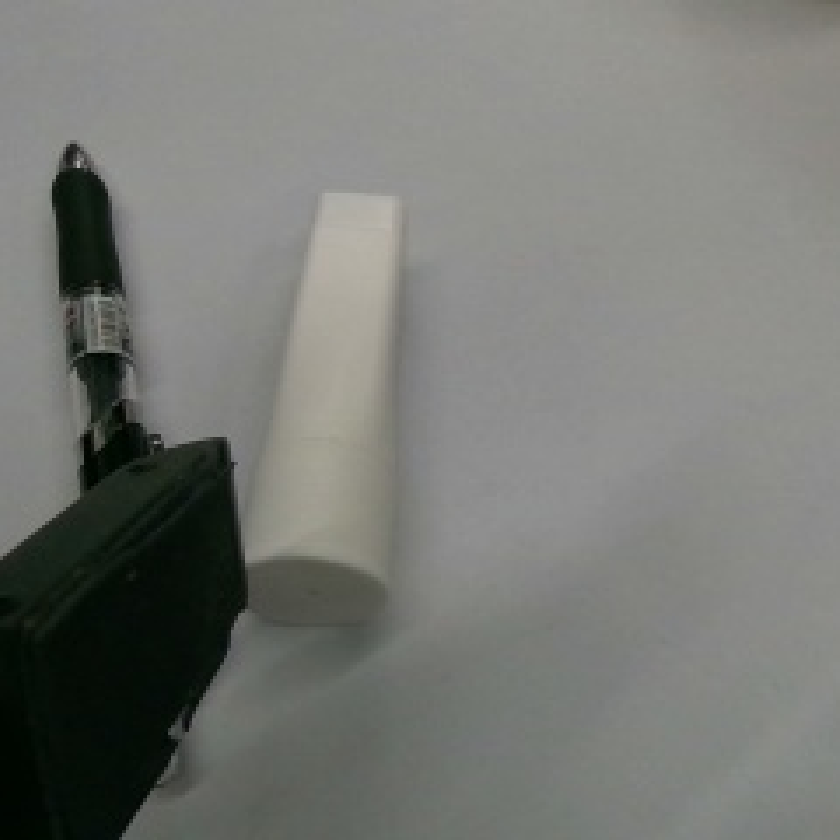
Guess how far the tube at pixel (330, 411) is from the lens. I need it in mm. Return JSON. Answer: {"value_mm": 129}
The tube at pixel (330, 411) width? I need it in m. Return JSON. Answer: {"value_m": 0.020}
